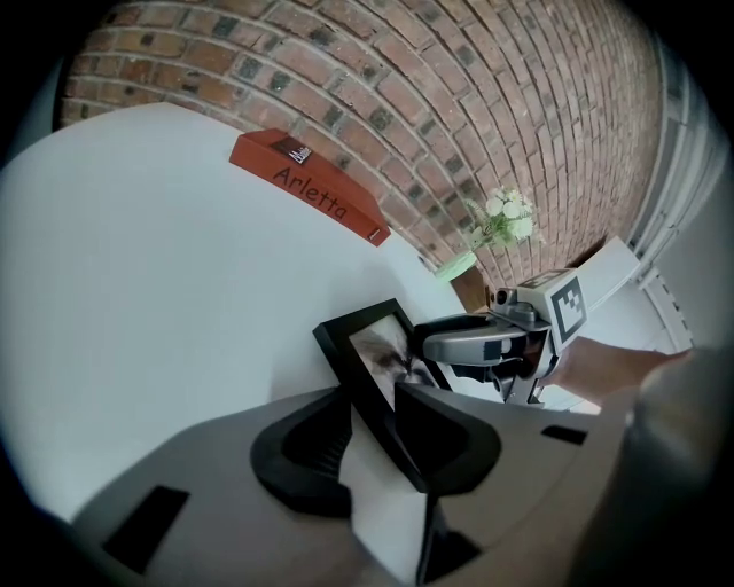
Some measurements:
Between the spot at column 421, row 249 and the spot at column 525, row 252, the lens is nearest to the spot at column 421, row 249.
The camera is separated from the spot at column 310, row 186 by 19.5 cm.
The spot at column 525, row 252 and the spot at column 465, row 248 sit about 48.0 cm from each other.
The z-distance from the camera to the spot at column 415, row 322 is 24.4 cm.
Between the spot at column 306, row 271 and the spot at column 310, row 186, the distance is 12.9 cm.
The spot at column 306, row 271 appears at a camera distance of 15.0 cm.
The distance of the spot at column 415, row 322 from the spot at column 424, row 242 is about 35.5 cm.
Looking at the spot at column 465, row 248 and the spot at column 424, row 242, the one further back is the spot at column 424, row 242.
